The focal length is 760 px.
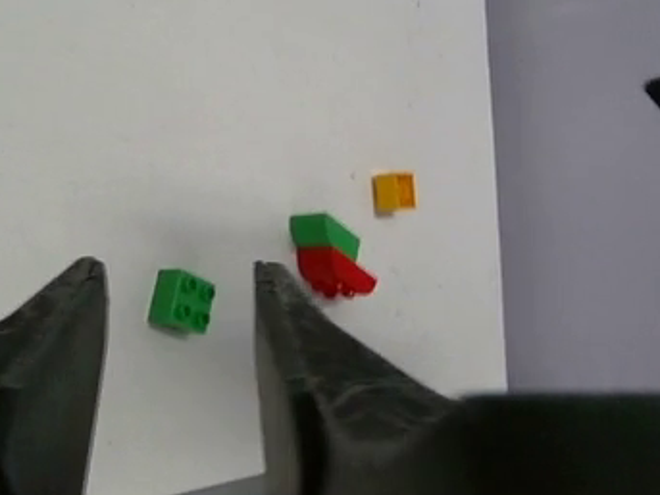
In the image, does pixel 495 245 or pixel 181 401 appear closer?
pixel 181 401

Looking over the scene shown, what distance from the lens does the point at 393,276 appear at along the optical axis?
67.9 centimetres

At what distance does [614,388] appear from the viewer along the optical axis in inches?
33.88

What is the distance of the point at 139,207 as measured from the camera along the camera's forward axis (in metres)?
0.438

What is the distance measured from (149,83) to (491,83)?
0.594 metres

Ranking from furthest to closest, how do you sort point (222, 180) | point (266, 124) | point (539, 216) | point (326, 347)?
point (539, 216) → point (266, 124) → point (222, 180) → point (326, 347)

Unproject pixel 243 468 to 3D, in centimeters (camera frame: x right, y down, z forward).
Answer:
(-5.8, 14.5, 50.5)

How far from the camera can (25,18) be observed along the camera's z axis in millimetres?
375

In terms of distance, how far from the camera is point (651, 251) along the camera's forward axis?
848 mm

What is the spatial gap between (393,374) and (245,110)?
1.474 ft

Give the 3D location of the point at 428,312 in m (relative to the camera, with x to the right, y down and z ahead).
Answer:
(0.088, 0.059, 0.729)

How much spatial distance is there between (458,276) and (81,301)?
687 mm

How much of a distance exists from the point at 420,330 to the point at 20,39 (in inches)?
17.98

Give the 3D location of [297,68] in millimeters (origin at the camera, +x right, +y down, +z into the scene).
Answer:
(-25, -138, 577)

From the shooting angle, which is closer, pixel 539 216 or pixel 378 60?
pixel 378 60

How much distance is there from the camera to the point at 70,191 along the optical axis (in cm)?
39.5

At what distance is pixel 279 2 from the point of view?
56.5 cm

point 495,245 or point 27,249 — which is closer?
point 27,249

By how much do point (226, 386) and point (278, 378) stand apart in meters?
0.407

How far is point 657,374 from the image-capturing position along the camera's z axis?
841mm

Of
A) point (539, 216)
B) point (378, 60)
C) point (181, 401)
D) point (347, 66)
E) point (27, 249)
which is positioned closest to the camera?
point (27, 249)

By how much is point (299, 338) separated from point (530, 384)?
84.5 cm

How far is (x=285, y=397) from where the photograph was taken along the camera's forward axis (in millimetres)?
91
